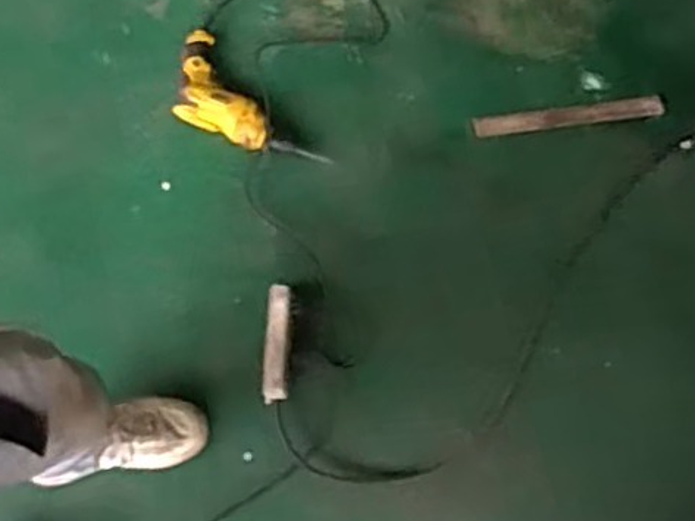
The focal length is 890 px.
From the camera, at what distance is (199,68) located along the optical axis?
154.0 centimetres

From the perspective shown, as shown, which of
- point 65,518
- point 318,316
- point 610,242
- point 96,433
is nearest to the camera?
point 96,433

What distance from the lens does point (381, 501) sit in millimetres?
1370

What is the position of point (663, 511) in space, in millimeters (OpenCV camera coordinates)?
(474, 381, 1423)

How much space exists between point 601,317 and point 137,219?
781mm

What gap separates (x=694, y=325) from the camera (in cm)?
155.9

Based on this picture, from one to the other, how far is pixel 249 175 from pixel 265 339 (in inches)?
11.37

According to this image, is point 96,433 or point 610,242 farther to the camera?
point 610,242

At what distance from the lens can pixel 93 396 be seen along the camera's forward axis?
33.39 inches

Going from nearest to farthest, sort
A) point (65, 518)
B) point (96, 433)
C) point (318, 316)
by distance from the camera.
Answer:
point (96, 433)
point (65, 518)
point (318, 316)

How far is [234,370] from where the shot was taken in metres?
1.39

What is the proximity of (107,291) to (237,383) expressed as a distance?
262mm

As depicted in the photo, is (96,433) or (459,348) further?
(459,348)

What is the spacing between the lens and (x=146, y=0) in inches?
63.25

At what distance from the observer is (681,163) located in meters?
1.64

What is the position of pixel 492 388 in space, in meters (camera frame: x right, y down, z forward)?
(0.223, 0.200, 1.434)

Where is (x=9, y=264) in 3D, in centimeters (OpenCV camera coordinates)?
(-55.6, 0.8, 141.2)

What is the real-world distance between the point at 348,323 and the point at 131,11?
0.71 meters

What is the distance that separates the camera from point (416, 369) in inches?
56.13

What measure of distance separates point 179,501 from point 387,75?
0.81 meters

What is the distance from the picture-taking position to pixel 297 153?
1.51 meters

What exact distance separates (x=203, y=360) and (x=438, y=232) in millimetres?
442

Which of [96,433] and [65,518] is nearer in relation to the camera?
[96,433]
